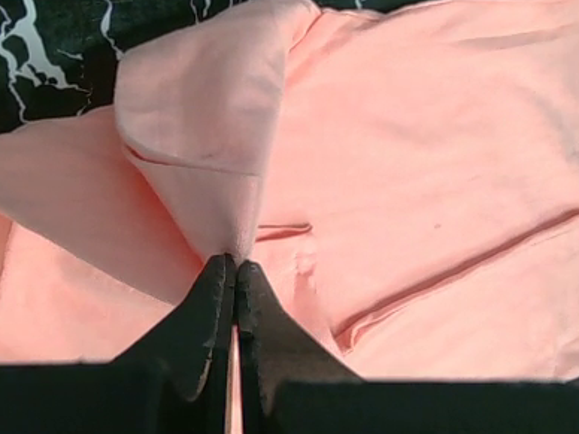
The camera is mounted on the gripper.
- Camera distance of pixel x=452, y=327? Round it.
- Roughly 41 cm
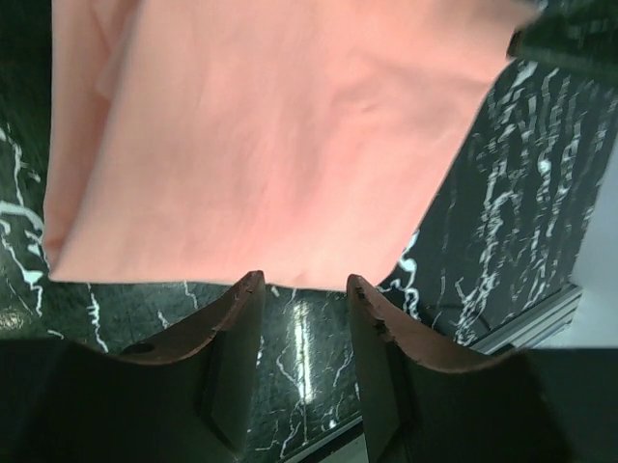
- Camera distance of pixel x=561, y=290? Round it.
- Roughly 63 cm
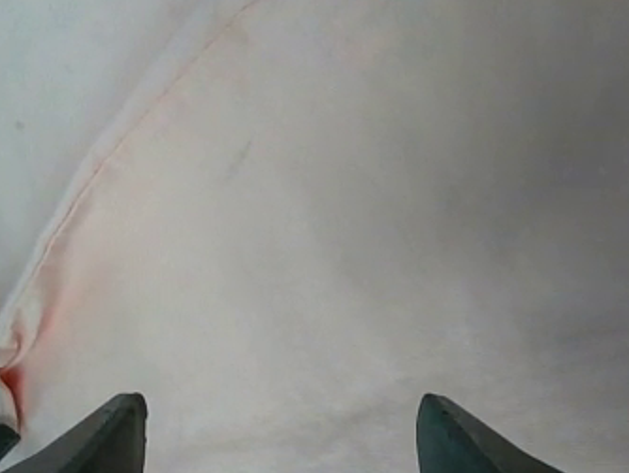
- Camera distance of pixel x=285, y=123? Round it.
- Roughly 19 cm
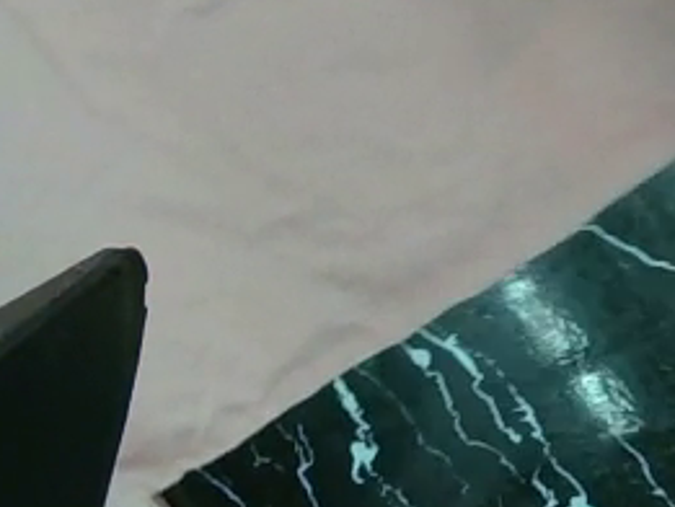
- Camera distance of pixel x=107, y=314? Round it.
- Roughly 14 cm
